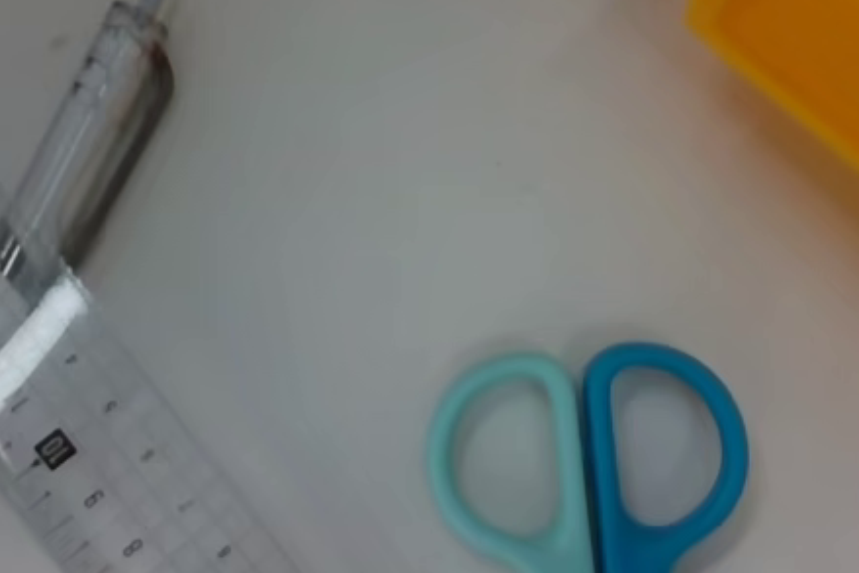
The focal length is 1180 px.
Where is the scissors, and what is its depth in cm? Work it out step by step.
Pixel: (597, 568)
Edge pixels: (451, 528), (717, 528)
Span in the image = 717 − 451 = 266 px
Physical span ≈ 4.3 cm
Depth = focal length × physical span ÷ span in the image = 1180 × 4.3 ÷ 266 = 19.1 cm
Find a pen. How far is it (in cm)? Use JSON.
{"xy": [102, 128], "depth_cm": 20.0}
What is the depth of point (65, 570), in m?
0.189
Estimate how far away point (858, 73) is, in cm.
16.9
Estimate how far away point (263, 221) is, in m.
0.204
